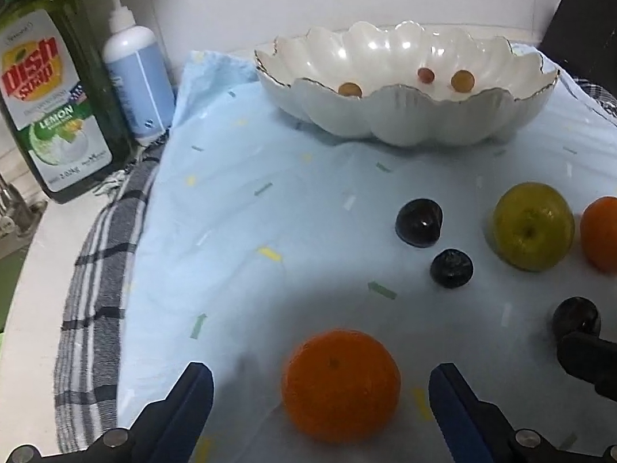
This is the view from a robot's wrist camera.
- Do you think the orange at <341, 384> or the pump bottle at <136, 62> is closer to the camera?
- The orange
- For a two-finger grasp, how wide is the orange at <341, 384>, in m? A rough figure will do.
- 0.04 m
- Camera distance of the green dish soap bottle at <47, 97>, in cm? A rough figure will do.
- 21 cm
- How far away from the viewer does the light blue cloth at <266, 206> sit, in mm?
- 227 mm
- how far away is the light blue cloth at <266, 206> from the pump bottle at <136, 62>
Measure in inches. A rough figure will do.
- 9 in
